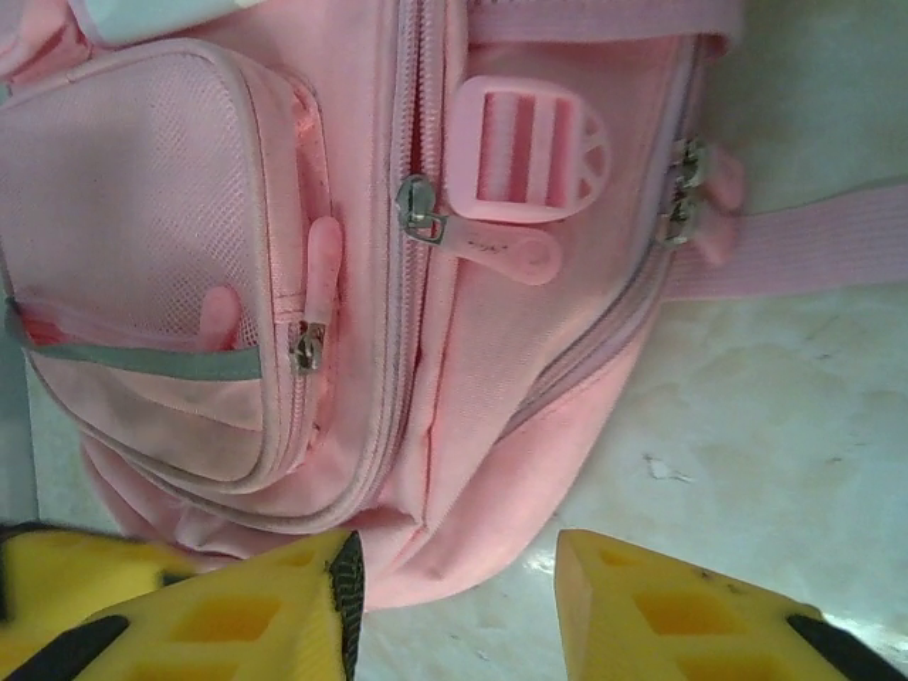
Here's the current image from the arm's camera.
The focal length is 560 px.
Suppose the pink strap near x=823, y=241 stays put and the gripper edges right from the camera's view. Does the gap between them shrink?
yes
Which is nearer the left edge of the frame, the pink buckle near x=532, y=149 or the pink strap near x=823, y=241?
the pink buckle
